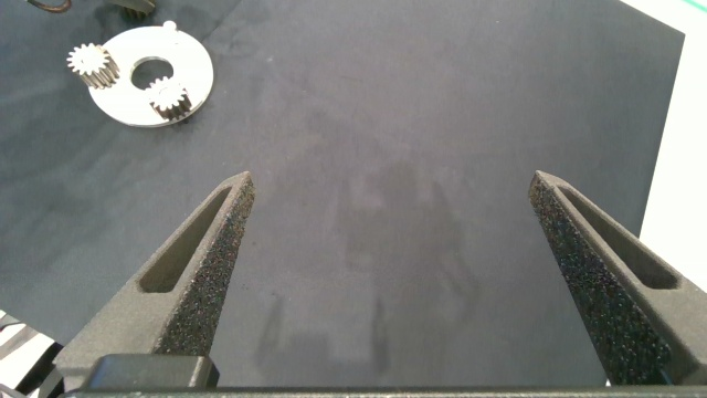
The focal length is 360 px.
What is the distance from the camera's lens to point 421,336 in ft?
1.265

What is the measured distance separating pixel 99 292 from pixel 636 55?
0.791 m

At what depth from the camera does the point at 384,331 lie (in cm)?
38.2

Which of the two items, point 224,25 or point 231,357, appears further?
point 224,25

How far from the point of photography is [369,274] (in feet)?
1.307

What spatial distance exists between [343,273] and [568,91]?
418 mm

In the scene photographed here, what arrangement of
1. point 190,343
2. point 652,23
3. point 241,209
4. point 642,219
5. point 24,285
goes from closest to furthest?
point 190,343 < point 241,209 < point 24,285 < point 642,219 < point 652,23

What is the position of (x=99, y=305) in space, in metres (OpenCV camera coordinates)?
(-0.256, 0.106, 0.353)

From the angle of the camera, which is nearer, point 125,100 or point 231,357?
point 231,357

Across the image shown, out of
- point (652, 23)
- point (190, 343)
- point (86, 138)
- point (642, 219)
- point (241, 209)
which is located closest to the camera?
point (190, 343)

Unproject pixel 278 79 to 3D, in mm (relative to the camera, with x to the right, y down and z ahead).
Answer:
(-101, -154, 458)

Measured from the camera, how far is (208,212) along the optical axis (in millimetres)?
103

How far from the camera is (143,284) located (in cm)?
8.0

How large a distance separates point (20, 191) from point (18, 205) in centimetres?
1.5

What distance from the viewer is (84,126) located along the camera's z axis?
406 mm

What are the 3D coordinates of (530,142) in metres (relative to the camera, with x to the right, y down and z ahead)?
(0.232, -0.077, 0.481)

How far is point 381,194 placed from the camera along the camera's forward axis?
1.408ft

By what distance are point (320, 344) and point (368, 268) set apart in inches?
3.69

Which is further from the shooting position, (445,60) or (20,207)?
(445,60)

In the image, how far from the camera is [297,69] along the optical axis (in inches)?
18.36

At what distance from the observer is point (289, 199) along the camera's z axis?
16.20 inches

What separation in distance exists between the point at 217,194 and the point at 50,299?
36.4 centimetres

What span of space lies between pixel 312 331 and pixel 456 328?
6.21 inches
